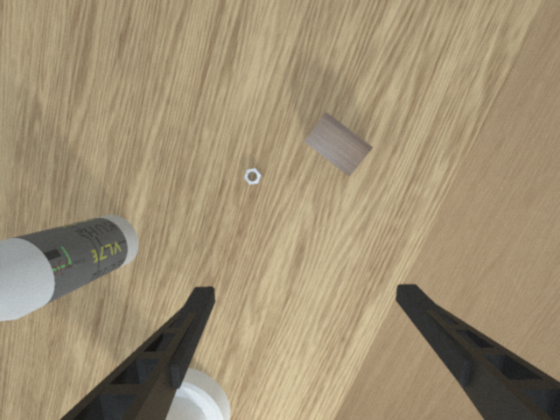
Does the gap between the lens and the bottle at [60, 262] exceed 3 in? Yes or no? yes
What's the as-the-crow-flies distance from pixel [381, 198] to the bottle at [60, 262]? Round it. 10 in
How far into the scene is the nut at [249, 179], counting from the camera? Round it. 9 in
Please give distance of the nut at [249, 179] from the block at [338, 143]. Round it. 3 in
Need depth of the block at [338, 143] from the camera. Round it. 7 in
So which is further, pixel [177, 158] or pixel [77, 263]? pixel [177, 158]
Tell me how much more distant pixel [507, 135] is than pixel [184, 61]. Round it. 28 in
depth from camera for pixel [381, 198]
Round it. 8 in
